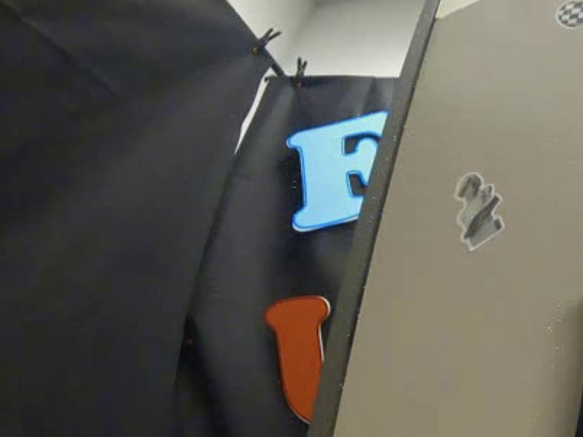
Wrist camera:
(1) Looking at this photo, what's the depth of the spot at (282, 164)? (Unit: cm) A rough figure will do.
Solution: 116 cm.
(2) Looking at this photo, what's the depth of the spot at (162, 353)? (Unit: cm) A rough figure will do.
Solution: 94 cm.
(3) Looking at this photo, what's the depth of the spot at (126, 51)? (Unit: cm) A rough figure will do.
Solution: 82 cm.
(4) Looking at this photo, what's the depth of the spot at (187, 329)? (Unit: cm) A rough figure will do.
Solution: 101 cm.
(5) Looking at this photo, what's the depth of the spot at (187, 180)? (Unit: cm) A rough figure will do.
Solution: 103 cm.
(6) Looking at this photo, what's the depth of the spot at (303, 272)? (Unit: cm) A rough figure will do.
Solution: 101 cm.
